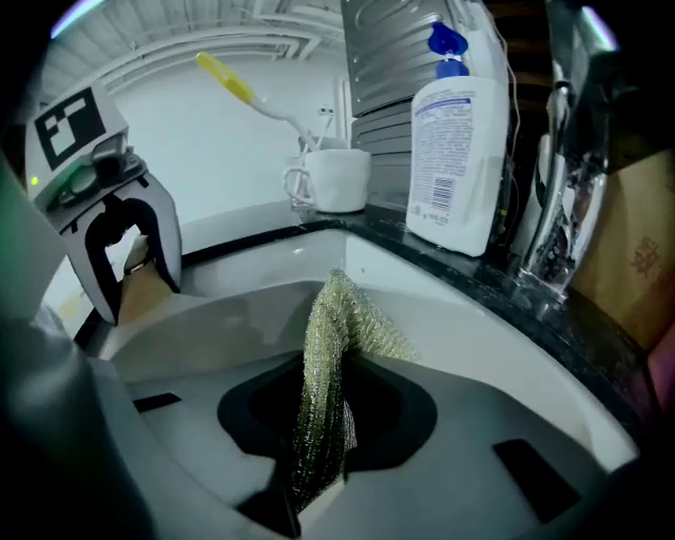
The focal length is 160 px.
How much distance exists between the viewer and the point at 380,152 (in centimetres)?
48.9

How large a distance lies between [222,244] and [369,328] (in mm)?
172

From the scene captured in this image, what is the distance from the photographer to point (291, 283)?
106 mm

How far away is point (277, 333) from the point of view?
0.105 meters

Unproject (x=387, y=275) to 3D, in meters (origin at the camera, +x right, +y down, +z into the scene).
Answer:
(0.056, 0.006, 0.164)

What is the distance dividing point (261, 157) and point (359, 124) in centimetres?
148.0

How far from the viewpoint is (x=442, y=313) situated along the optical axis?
95mm

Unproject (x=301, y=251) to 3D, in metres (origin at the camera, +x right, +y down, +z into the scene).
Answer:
(-0.043, -0.023, 0.202)

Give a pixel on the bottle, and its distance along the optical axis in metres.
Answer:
[454,157], 0.088 metres

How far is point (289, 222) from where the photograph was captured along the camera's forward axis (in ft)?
0.683

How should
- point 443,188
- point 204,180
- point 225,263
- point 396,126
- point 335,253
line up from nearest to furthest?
1. point 443,188
2. point 225,263
3. point 335,253
4. point 396,126
5. point 204,180

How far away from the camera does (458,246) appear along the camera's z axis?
11.3cm

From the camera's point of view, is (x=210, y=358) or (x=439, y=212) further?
(x=439, y=212)

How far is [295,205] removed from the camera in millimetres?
310

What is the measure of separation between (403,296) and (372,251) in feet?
0.282

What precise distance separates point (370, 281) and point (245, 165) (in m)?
1.974

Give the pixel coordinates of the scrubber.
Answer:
(322, 390)

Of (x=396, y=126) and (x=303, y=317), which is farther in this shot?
(x=396, y=126)

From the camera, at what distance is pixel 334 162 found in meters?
0.192
